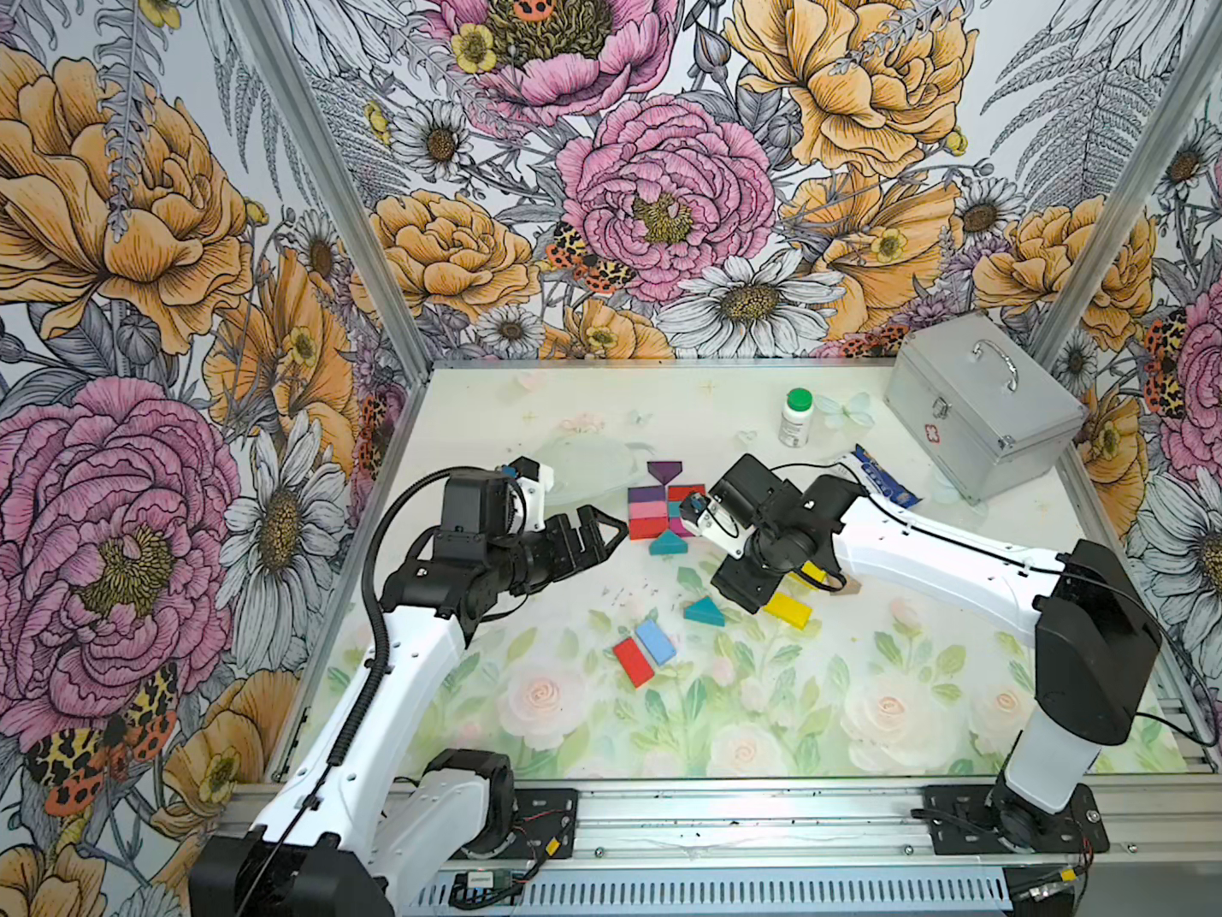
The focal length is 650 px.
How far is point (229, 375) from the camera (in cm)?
77.5
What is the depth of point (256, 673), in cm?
82.0
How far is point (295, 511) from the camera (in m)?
0.900
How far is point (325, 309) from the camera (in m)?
0.970
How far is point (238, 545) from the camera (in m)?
0.788
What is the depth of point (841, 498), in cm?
61.0
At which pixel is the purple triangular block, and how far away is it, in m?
(664, 470), 1.071 m
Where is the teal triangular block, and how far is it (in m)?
(705, 610), 0.911 m
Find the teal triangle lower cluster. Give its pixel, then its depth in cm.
(667, 543), 97.5 cm
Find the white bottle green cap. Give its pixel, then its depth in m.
(793, 428), 1.077 m
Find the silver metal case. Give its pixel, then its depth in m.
(953, 387), 0.993 m
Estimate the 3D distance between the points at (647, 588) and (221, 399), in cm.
58.4
